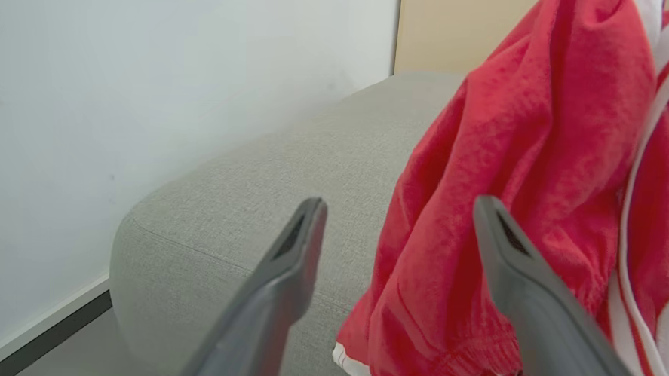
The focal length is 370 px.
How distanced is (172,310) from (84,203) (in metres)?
0.357

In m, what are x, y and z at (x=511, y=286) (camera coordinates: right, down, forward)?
(0.038, 0.021, 0.074)

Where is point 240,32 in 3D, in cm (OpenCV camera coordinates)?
(-20.7, -34.8, 85.2)

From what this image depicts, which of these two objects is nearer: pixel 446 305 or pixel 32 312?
pixel 446 305

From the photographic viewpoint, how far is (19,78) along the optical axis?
551mm

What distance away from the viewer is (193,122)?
0.826 meters

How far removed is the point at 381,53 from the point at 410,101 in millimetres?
818

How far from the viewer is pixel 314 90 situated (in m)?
1.170

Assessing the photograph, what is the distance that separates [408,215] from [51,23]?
630 millimetres

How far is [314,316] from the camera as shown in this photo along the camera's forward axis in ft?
1.188

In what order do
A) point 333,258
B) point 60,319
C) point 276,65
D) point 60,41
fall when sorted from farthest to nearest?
point 276,65 > point 60,319 > point 60,41 > point 333,258

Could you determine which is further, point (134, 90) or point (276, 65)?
point (276, 65)

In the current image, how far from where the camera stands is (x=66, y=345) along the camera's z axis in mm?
699

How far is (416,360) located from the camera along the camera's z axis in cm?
16.9

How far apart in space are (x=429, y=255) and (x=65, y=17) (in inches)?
26.11

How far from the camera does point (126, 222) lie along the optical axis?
1.618 feet

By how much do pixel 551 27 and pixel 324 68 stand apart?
1117 mm

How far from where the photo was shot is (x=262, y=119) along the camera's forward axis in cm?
100.7

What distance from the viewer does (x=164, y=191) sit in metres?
0.516

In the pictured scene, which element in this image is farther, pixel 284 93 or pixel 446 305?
pixel 284 93

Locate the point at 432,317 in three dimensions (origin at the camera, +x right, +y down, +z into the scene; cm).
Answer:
(4.0, 5.3, 14.7)

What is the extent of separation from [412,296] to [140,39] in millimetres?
707

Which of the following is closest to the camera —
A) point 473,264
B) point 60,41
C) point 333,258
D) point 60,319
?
point 473,264
